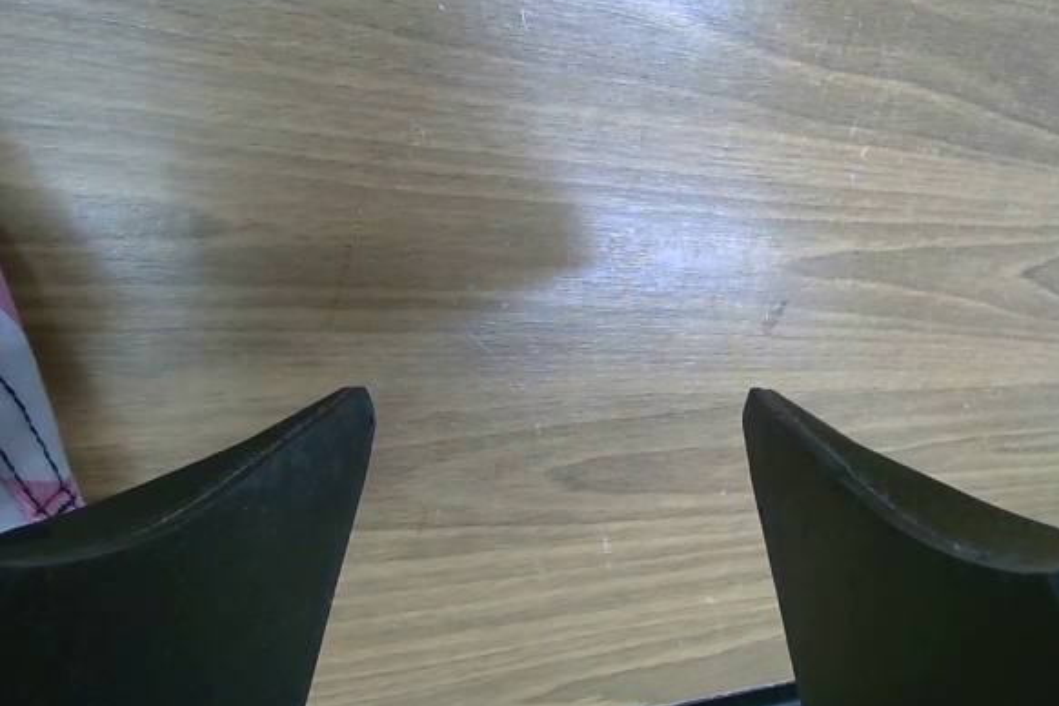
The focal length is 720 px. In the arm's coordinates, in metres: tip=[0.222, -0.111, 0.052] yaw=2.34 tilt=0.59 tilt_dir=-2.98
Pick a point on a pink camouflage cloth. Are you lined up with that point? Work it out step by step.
Pink camouflage cloth: pixel (39, 488)
Going straight down, the gripper lands at: (506, 330)
Error right in the picture ~ -0.100 m
Error up in the picture ~ -0.008 m
Picture right, in the arm's axes = (cos(yaw), sin(yaw)) = (cos(2.34), sin(2.34)) = (-0.696, 0.718)
Picture up, in the arm's axes = (-sin(yaw), cos(yaw)) = (-0.718, -0.696)
Move = error right * picture right + error up * picture up = -0.100 * (-0.696, 0.718) + (-0.008) * (-0.718, -0.696) = (0.075, -0.066) m
New position = tip + move = (0.222, -0.111) + (0.075, -0.066) = (0.297, -0.177) m
Distance to move = sqrt(0.075**2 + (-0.066)**2) = 0.100 m
Lined up (within 0.02 m)? 0.100 >= 0.02, so no
